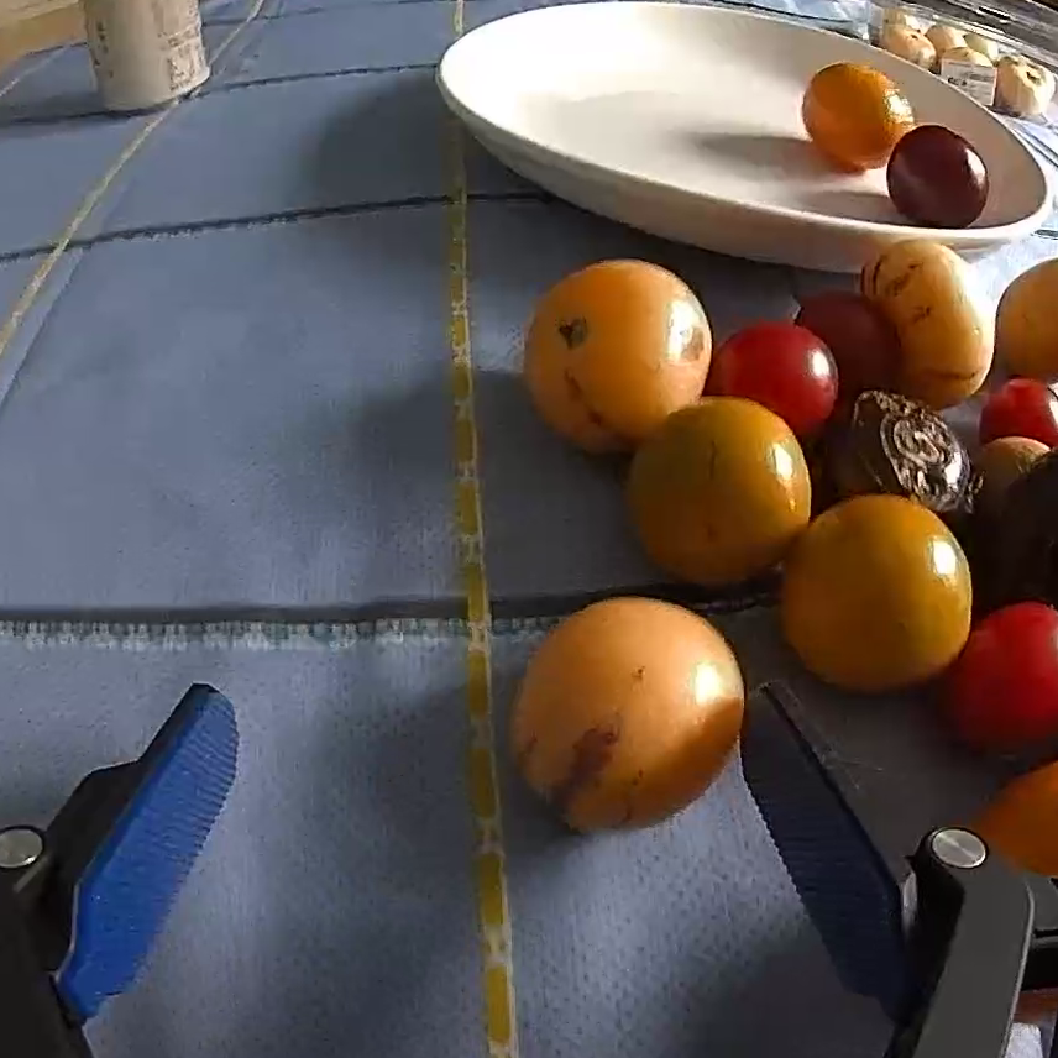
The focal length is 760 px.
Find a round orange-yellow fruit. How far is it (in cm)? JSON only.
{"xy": [627, 706], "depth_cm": 10.7}
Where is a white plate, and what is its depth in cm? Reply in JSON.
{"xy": [655, 114], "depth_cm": 30.6}
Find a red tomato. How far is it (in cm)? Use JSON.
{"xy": [1019, 684], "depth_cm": 11.3}
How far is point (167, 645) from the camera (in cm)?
14.9
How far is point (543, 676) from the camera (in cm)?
11.6
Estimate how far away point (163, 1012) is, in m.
0.101
